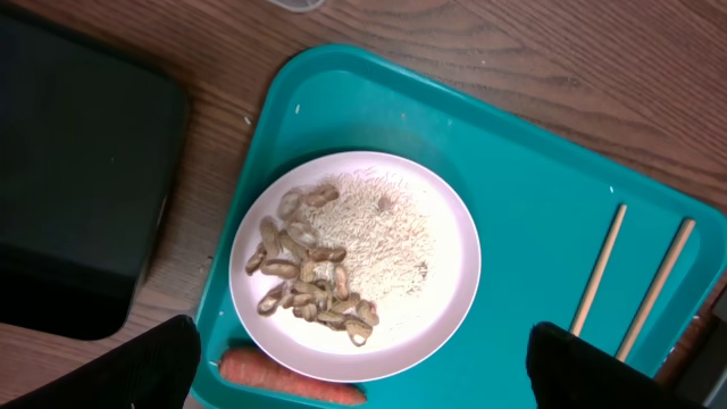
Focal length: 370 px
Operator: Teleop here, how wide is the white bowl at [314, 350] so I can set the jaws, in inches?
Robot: Roughly 7.3 inches
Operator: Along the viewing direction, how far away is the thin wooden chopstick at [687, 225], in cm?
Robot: Roughly 31.7 centimetres
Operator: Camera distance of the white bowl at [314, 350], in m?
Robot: Roughly 0.297 metres
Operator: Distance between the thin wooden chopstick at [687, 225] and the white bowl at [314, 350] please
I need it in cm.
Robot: Roughly 33.7 centimetres
